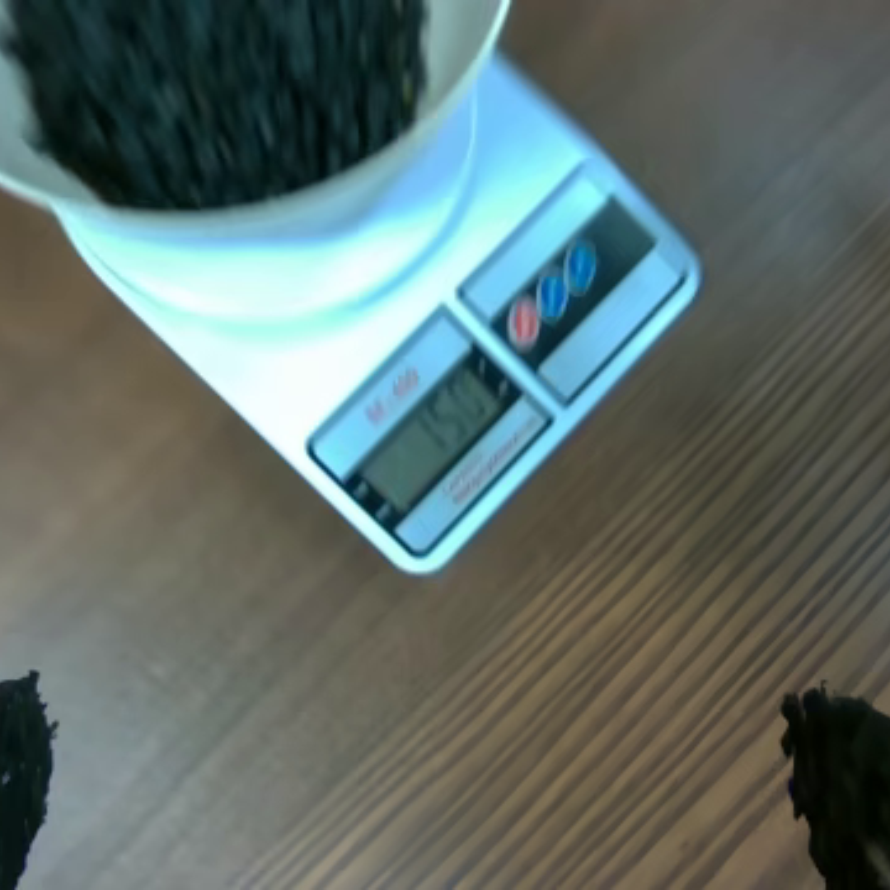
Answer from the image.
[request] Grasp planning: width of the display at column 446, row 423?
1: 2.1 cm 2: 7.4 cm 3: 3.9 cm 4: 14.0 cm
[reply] 1: 2.1 cm
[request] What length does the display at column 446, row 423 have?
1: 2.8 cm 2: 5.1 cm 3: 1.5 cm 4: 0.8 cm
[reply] 2: 5.1 cm
